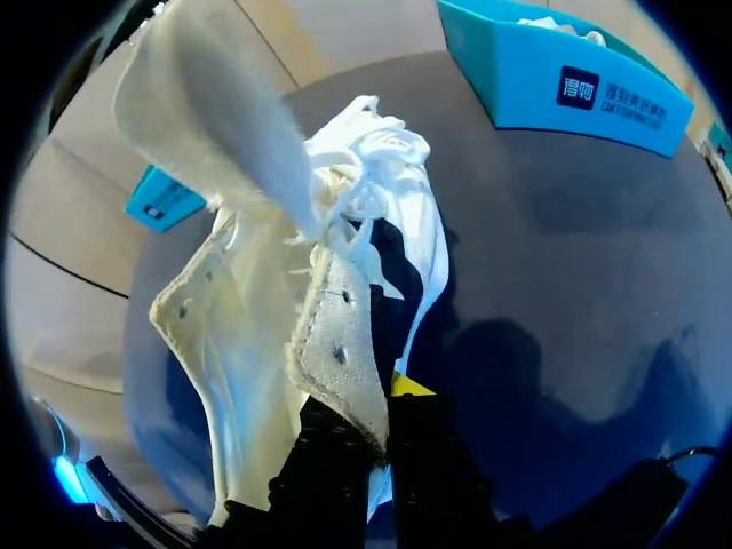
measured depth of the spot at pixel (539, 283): 16 centimeters.
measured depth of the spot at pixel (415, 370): 17 centimeters.
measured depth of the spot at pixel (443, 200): 21 centimeters.
